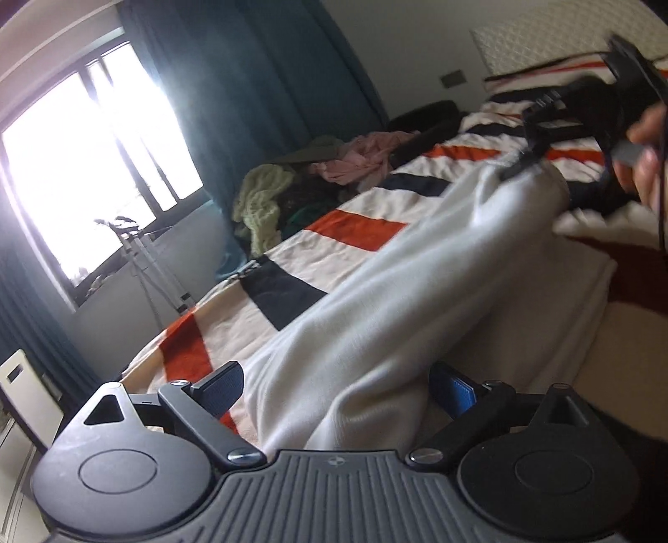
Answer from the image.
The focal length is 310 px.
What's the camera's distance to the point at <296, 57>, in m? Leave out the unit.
1.620

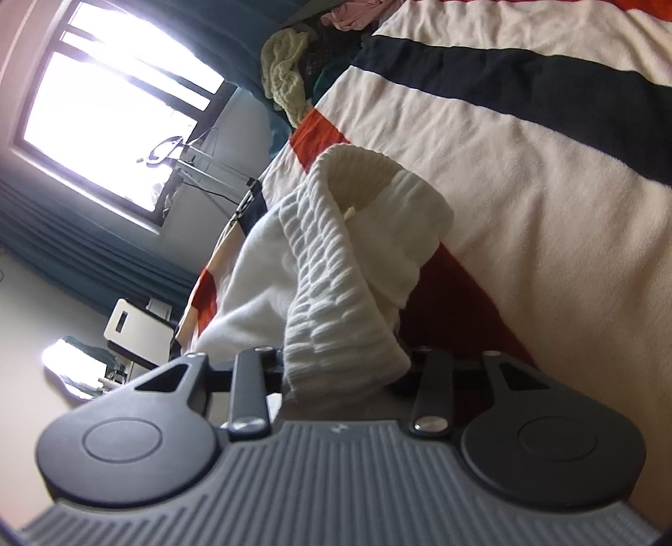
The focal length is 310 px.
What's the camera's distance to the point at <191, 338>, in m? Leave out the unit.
0.656

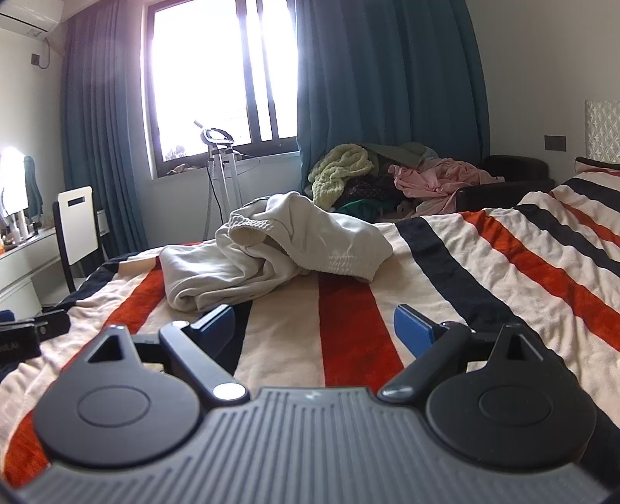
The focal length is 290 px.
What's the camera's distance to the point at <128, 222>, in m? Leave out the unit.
1.715

